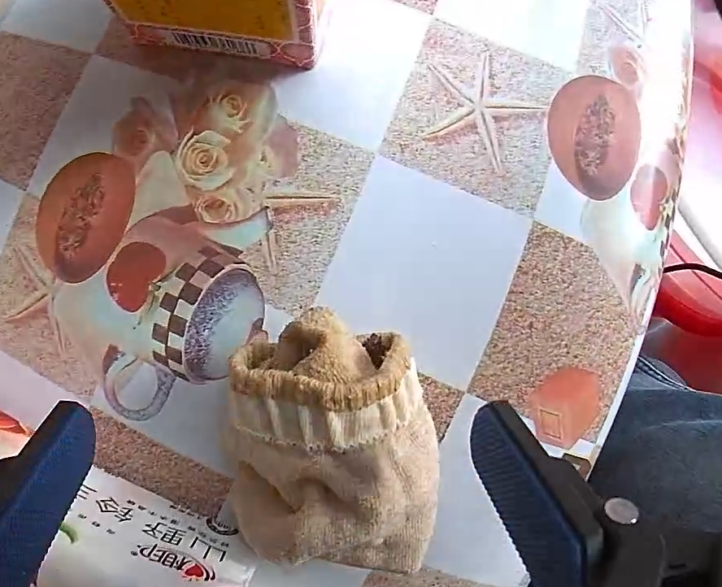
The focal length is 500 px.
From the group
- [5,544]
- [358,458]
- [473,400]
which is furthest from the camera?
[473,400]

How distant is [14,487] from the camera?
69 mm

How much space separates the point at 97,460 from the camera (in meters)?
0.169

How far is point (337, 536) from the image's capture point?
0.443 feet

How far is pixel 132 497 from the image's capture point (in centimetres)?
15.3

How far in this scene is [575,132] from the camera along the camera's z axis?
17.5cm

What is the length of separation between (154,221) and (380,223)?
0.272 feet

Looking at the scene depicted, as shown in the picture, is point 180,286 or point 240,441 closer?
point 240,441

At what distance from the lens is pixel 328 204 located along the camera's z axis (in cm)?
17.6

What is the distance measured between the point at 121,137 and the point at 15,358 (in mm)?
101

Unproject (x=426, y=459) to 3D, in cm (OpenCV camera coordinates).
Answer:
(2.1, 5.0, 14.6)

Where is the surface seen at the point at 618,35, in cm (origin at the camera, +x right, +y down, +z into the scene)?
(11.8, -10.9, 17.8)

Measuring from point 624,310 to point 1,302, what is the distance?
0.249 meters

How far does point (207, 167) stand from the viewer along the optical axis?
174 millimetres

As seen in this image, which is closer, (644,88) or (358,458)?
(358,458)

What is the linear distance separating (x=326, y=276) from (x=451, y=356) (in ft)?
0.172

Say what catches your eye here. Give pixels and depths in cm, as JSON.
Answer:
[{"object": "beige sock", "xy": [335, 448], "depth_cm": 12.8}]

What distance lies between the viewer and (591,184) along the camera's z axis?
0.174m
